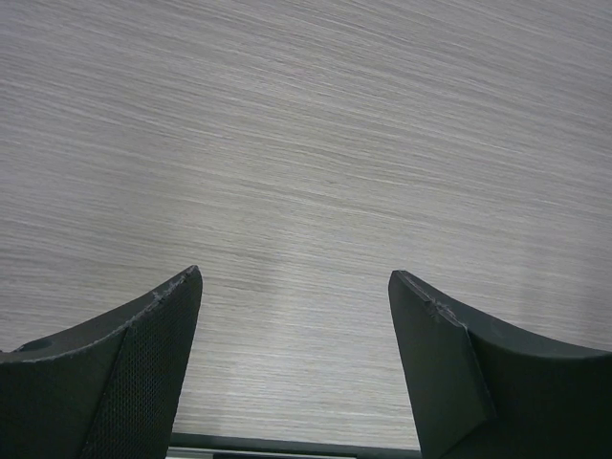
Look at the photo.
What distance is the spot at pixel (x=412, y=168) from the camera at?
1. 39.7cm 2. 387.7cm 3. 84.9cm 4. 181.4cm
1
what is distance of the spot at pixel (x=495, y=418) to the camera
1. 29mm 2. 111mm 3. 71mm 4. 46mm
3
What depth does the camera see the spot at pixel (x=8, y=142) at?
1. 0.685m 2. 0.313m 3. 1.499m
2
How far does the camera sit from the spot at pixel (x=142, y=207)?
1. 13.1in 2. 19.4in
1
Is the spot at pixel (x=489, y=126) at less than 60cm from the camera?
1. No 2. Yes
2
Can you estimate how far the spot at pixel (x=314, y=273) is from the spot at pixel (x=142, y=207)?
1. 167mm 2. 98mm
1
